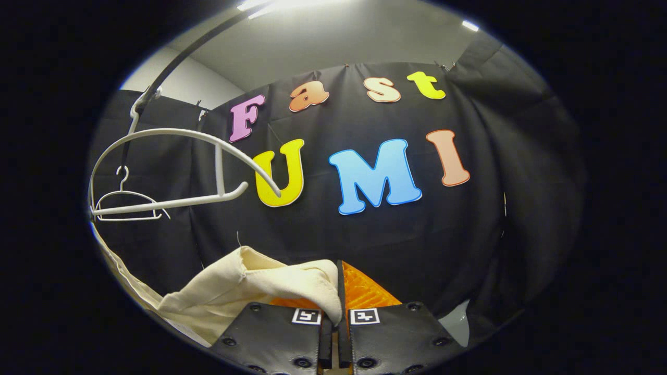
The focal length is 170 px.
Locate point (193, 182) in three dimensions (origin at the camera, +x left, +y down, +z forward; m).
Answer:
(0.899, -0.070, 0.779)

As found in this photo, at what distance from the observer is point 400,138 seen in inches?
25.83

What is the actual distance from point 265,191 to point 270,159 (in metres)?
0.181

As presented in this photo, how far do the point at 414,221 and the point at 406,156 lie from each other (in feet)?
1.017

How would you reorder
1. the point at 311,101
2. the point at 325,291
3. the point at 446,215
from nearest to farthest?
the point at 325,291, the point at 446,215, the point at 311,101

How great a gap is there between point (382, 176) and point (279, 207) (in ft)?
1.522

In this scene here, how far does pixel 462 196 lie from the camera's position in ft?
1.943

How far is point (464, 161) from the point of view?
59.8 cm

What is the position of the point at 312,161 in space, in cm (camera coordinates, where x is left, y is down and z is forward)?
(9.6, -14.7, 70.8)

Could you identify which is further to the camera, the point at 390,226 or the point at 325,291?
the point at 390,226

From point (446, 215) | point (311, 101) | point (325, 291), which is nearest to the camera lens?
point (325, 291)

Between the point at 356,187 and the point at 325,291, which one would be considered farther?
the point at 356,187

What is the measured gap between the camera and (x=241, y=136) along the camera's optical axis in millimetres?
802

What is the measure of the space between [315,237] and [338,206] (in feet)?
0.574

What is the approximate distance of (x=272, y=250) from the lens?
2.229 feet

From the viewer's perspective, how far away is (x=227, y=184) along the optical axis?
759 millimetres

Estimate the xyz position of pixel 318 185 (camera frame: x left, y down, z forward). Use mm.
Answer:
(68, -31, 691)

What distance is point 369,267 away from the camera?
2.064 feet

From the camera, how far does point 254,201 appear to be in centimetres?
71.8

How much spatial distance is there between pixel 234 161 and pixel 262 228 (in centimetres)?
43.9

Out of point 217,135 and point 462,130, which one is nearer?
point 462,130

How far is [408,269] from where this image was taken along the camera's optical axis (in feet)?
1.994

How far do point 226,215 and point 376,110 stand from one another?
94.8 centimetres
